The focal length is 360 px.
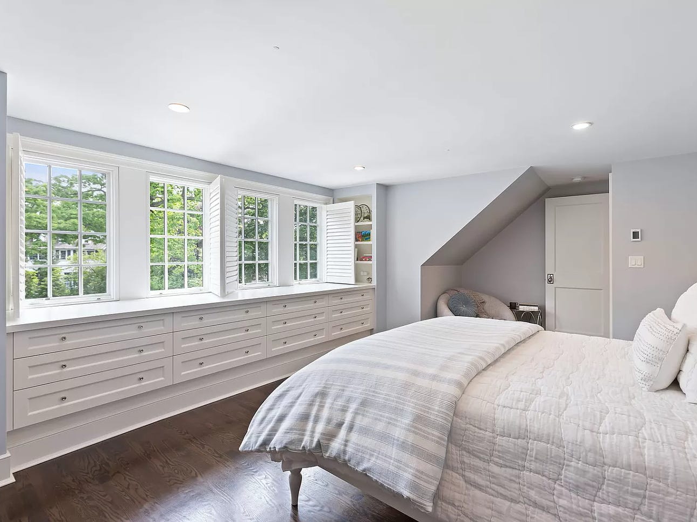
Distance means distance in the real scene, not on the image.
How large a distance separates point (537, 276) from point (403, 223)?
2.16 meters

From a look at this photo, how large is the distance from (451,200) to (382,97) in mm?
2463

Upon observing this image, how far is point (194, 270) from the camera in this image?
3.84m

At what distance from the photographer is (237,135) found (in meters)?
2.98

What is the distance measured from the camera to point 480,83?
209 centimetres

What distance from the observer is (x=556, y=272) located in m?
4.97

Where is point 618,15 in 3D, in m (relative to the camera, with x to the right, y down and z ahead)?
(1.12, -1.01, 1.49)

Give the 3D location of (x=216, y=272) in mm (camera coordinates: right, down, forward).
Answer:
(-1279, 115, 3559)

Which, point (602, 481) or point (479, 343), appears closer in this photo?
point (602, 481)

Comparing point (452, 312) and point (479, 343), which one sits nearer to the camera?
point (479, 343)

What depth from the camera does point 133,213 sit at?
3.29 metres

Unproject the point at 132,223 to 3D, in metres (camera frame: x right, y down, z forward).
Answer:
(-1.93, -0.33, 3.28)

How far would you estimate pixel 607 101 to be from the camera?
2.29 meters

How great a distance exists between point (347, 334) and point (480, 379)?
3.03 metres

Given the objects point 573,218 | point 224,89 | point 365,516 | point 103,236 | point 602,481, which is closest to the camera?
point 602,481

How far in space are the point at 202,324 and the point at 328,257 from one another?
2.44 metres

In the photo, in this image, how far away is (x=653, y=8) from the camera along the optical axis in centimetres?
144

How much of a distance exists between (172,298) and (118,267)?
0.51 metres

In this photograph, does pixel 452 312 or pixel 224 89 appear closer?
pixel 224 89

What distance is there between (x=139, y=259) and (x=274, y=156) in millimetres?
1570

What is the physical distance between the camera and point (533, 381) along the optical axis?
1.52 metres

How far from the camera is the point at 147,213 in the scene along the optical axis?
338 centimetres

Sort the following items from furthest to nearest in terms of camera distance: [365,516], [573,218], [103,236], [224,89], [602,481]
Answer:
[573,218]
[103,236]
[224,89]
[365,516]
[602,481]
